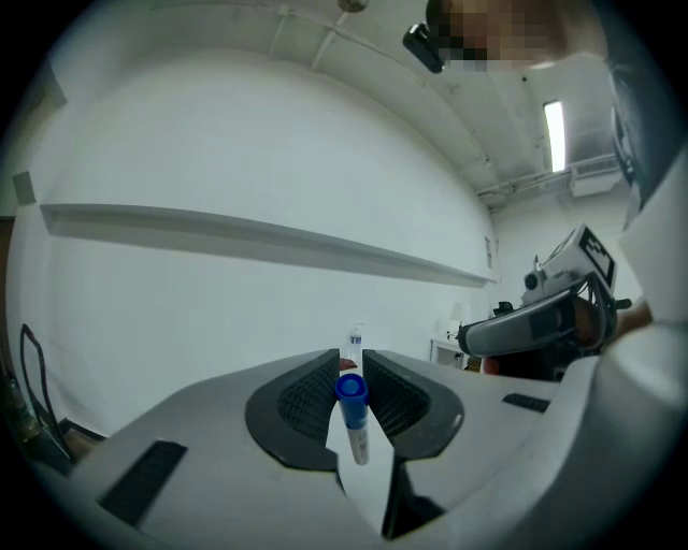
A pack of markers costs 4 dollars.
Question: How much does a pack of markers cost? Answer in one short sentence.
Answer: A pack of markers costs 4 dollars.

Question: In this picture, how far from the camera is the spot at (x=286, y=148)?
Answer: 65.1 centimetres

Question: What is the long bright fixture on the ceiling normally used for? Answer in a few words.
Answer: Lighting up the room.

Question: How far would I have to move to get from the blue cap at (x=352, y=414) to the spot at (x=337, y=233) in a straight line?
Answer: 72.2 centimetres

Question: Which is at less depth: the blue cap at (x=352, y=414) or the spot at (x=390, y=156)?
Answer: the blue cap at (x=352, y=414)

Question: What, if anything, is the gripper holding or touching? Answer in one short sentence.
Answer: The gripper is holding a marker with a blue cap.

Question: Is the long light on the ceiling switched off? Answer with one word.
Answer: No

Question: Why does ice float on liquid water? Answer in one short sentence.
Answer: Ice floats because it is less dense than liquid water.

